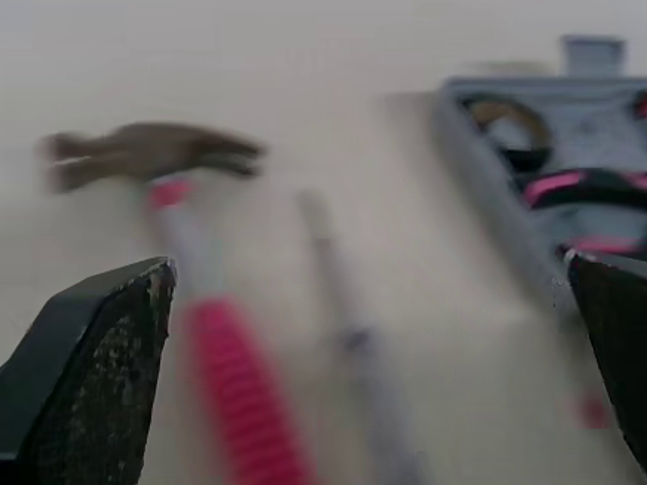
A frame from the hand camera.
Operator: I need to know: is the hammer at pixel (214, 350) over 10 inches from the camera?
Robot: nope
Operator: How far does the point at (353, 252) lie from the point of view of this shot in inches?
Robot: I'd estimate 8 inches.
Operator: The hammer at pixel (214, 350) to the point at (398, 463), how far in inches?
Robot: I'd say 2 inches.
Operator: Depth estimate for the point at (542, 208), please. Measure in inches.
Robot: It's about 8 inches away.
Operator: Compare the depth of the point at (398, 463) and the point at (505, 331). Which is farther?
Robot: It would be the point at (505, 331).
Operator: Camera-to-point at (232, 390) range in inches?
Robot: 6 inches, roughly.
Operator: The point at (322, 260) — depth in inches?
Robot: The camera is 7 inches from the point at (322, 260).
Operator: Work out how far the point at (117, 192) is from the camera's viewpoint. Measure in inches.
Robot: Estimated at 7 inches.
